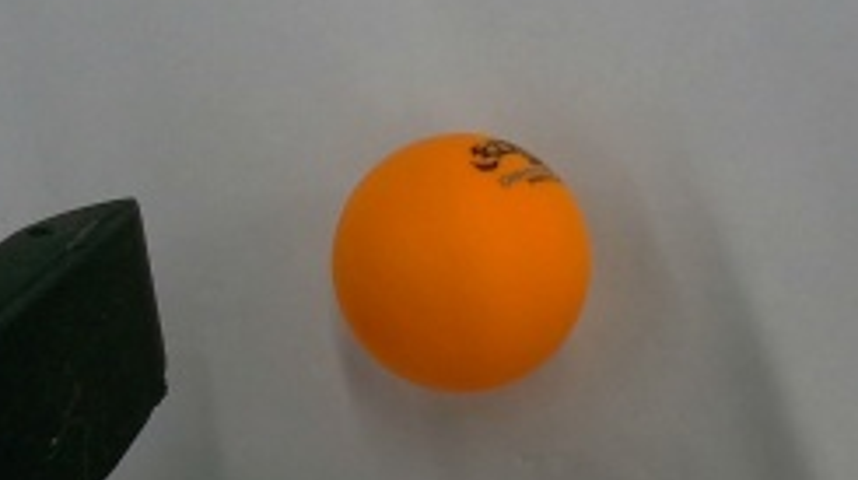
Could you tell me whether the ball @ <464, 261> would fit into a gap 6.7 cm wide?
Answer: Yes.
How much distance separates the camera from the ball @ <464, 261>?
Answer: 104 mm.
